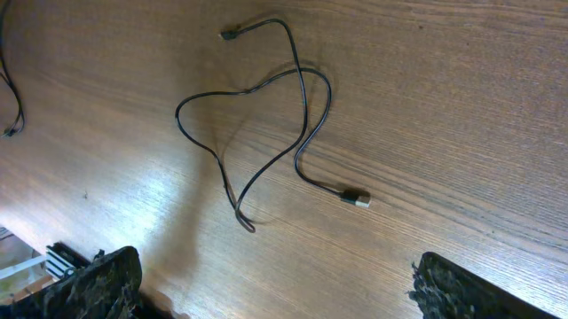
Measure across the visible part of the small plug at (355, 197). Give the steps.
Physical span ≈ 2.9 cm
Opposite edges: (341, 194), (370, 200)
Apparent span = √((370 − 341)² + (200 − 194)²) = 30 px
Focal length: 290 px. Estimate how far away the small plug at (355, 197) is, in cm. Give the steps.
Distance = focal length × physical span / apparent span = 290 × 2.9 / 30 = 28.0 cm
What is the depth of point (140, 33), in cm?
39.7
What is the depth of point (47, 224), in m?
0.59
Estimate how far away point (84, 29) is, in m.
0.45
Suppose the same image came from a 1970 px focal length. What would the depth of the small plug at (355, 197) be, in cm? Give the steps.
Distance = focal length × physical span / apparent span = 1970 × 2.9 / 30 = 190.4 cm
